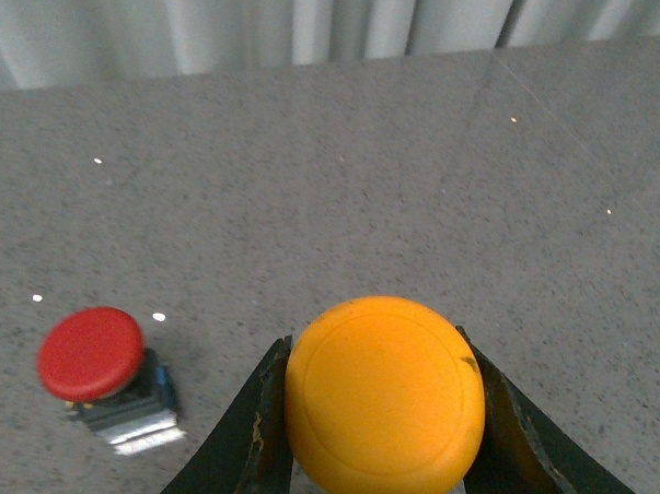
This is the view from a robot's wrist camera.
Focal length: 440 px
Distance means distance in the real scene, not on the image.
Operator: Distance between the point at (59,386) and the point at (416,465) please
Robot: Approx. 14.0 cm.
Operator: Who's closer to the camera, the point at (475,75) or the point at (510,454)?
Robot: The point at (510,454).
Operator: What distance separates the point at (229,167) from the point at (510,454)?
Robot: Approx. 31.2 cm.
Operator: Could you check which is nearer to the camera, the point at (416,465) or the point at (229,167)?
Robot: The point at (416,465).
Operator: What's the distance to the point at (1,438) from the camera position?
Robot: Approx. 20.6 cm.
Operator: Work out how far the point at (330,449) is from the point at (475,75).
Robot: Approx. 48.6 cm.
